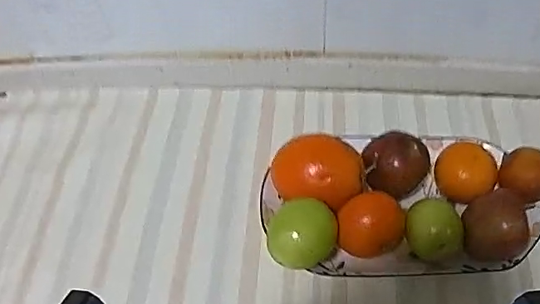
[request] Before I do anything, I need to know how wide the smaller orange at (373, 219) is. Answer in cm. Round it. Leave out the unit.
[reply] 6
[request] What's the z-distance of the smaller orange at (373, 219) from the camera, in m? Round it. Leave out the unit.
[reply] 0.41
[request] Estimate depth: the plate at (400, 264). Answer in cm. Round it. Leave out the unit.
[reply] 44
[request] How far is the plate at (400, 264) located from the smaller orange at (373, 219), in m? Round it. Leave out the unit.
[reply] 0.06
